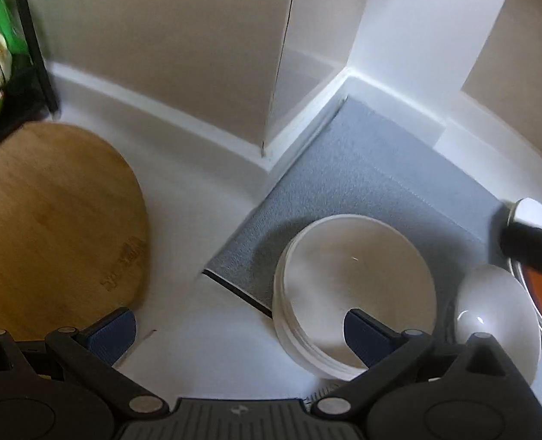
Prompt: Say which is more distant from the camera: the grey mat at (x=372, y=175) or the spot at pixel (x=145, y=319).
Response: My answer is the grey mat at (x=372, y=175).

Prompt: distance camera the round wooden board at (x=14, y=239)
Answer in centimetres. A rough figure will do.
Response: Maybe 22 centimetres.

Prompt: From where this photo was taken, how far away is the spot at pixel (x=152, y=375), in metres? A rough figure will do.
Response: About 0.19 metres.

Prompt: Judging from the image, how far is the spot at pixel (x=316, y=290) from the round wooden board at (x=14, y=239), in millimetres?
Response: ~269 millimetres

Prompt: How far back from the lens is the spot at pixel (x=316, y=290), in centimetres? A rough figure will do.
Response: 25 centimetres or so.

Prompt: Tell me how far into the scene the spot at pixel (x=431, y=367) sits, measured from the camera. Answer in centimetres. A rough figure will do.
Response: Close to 8 centimetres.

